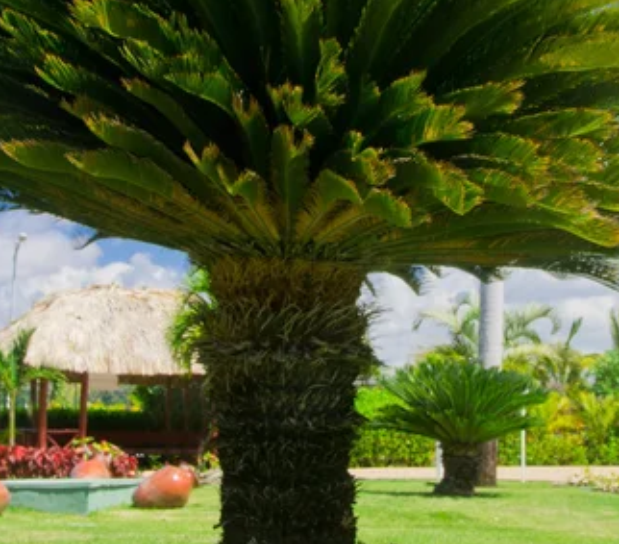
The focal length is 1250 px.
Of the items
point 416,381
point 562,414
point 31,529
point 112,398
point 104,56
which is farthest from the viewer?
point 112,398

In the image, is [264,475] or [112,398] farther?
[112,398]

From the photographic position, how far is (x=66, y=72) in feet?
22.1

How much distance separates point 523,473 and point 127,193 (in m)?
20.2

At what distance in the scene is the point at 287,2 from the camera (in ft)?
21.2

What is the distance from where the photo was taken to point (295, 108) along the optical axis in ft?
21.2

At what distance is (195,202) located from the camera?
7.09 metres

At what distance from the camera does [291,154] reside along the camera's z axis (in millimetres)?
6501

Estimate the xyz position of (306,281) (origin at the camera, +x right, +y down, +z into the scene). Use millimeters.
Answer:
(-18, 57, 7609)

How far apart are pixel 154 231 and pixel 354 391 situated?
1.65m

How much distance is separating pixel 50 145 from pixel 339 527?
283 centimetres

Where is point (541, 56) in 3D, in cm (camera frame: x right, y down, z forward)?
(131, -121, 702)

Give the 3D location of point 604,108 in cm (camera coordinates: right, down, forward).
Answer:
(184, -102, 778)

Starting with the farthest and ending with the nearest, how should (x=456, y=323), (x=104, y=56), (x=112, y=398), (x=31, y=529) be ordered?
(x=112, y=398), (x=456, y=323), (x=31, y=529), (x=104, y=56)

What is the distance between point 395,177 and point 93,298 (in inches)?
934

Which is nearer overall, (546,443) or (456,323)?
(546,443)

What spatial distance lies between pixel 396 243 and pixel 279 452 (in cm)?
145

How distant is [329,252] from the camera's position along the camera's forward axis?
24.8 ft

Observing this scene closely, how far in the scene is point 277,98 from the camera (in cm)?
652

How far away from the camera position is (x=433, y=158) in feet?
23.2

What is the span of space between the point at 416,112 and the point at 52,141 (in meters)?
2.12

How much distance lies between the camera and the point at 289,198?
6.79m

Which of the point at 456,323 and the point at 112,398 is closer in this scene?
the point at 456,323
